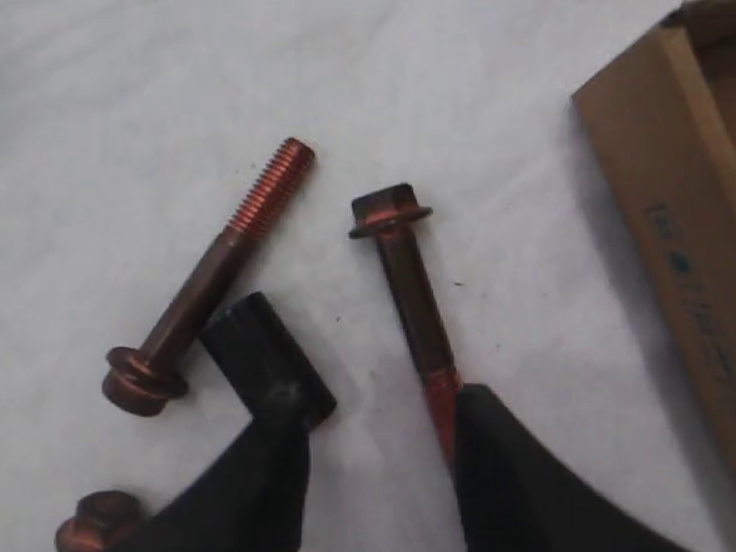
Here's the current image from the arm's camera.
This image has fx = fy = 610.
What is the depth value of the spot at pixel (349, 187) in inches? Answer in a sentence.
=> I'd say 6.6 inches.
i need the depth for the spot at pixel (112, 301)
In inches, please. Answer in a sentence.
=> The spot at pixel (112, 301) sits about 6.7 inches away.
Tell me the distance from the viewpoint to the spot at pixel (546, 364). In inches, please. Answer in a sentence.
=> Its depth is about 6.6 inches.
How far away from the viewer does the spot at pixel (437, 38) sit in inches? Tell me briefly.
=> Close to 6.5 inches.
what is distance between the short sleeve seen at (269, 364) and the spot at pixel (401, 90)
In inches, please. Tell me briefly.
=> Just about 3.2 inches.
How far do you reckon the long bolt seen at (212, 279) is from the spot at pixel (546, 364) in inches? Tell me briefly.
=> Around 3.6 inches, point to point.
I'm wondering how far the spot at pixel (112, 301) is from the spot at pixel (437, 38). In inches, please. Tell me briefly.
=> Roughly 4.5 inches in a straight line.
